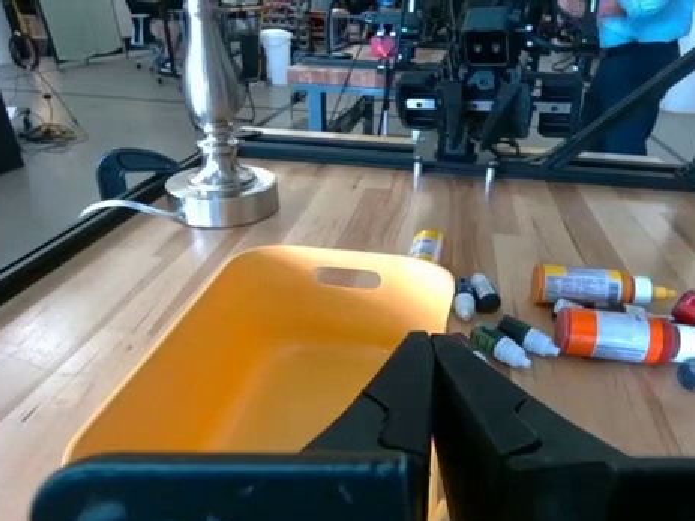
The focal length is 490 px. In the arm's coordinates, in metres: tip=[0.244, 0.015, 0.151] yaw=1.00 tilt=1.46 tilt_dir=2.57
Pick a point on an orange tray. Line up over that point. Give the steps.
Orange tray: pixel (254, 361)
Going straight down, the gripper lands: below the picture
Error right in the picture: about -0.101 m
Error up in the picture: about 0.186 m
Picture right, in the arm's axes = (cos(yaw), sin(yaw)) = (cos(1.00), sin(1.00)) = (0.540, 0.841)
Picture up, in the arm's axes = (-sin(yaw), cos(yaw)) = (-0.841, 0.540)
Move = error right * picture right + error up * picture up = -0.101 * (0.540, 0.841) + 0.186 * (-0.841, 0.540) = (-0.211, 0.015) m
Target = tip + move = (0.244, 0.015) + (-0.211, 0.015) = (0.033, 0.030) m
Distance to move = sqrt((-0.211)^2 + 0.015^2) = 0.212 m
Already lined up (within 0.02 m)? 0.212 >= 0.02, so no
